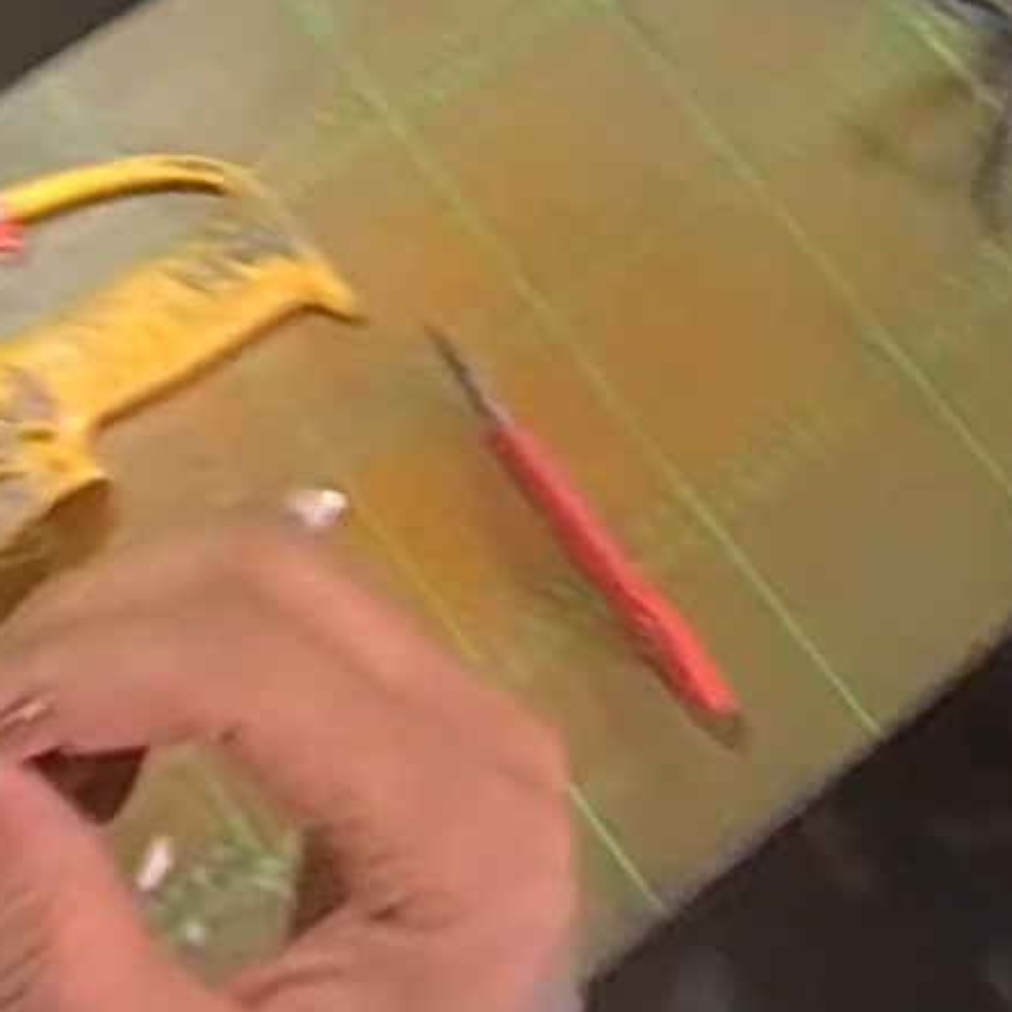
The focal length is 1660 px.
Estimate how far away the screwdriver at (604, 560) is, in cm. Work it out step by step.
Edge pixels: (430, 338), (735, 732)
Real span across the line of sight: about 18.4 cm
Span in pixels = sqrt((735 - 430)^2 + (732 - 338)^2) = 498 px
Depth = focal length * real span / span in pixels = 1660 * 18.4 / 498 = 61.3 cm
